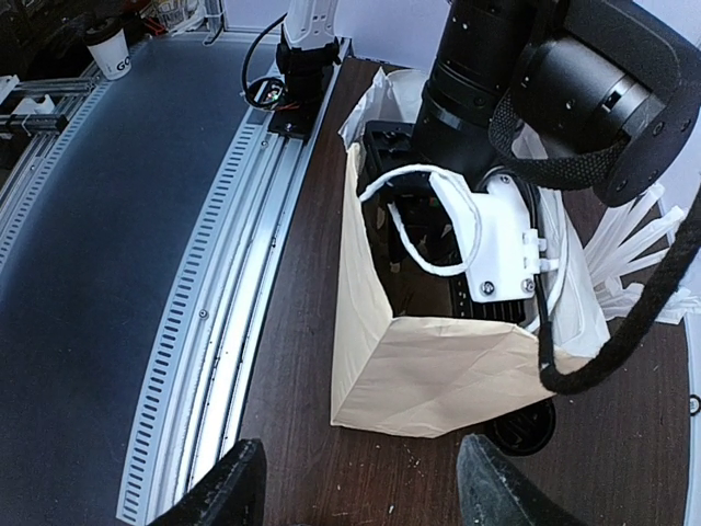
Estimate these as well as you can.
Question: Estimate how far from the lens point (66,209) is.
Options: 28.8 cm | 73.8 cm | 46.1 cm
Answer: 46.1 cm

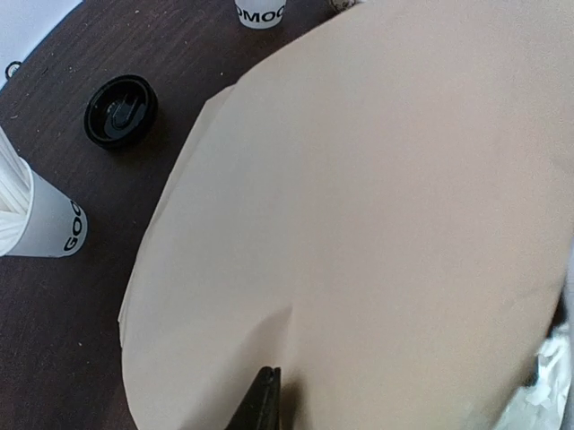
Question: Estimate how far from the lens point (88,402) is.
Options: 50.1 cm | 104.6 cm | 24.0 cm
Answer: 24.0 cm

